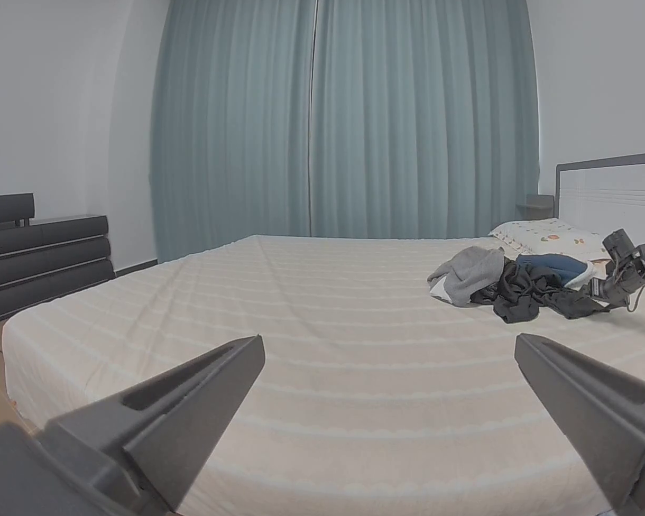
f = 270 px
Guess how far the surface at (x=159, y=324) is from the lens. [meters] about 0.638 m
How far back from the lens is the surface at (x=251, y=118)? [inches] about 77.7 in
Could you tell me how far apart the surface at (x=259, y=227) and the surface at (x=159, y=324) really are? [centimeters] about 157.6 cm
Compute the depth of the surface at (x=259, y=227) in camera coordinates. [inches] about 85.0 in
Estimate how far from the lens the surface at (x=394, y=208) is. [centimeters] about 183.4 cm
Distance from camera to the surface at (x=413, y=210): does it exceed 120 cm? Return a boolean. true
